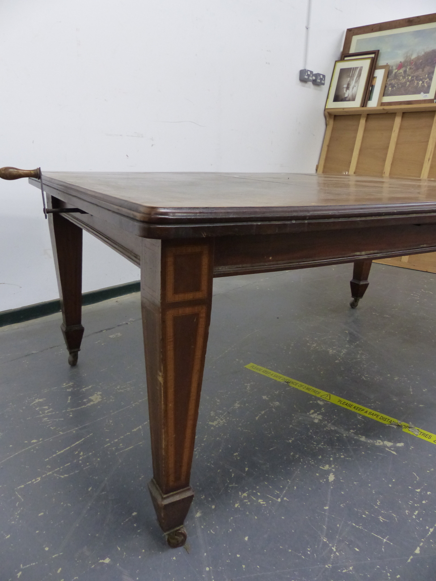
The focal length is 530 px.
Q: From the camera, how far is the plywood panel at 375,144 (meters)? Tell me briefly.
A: From the viewpoint of this photo, the plywood panel at 375,144 is 3.67 m away.
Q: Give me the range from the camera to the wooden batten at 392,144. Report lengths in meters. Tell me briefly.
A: From the lens, the wooden batten at 392,144 is about 3.58 m away.
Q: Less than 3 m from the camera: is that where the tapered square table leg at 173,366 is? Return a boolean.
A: True
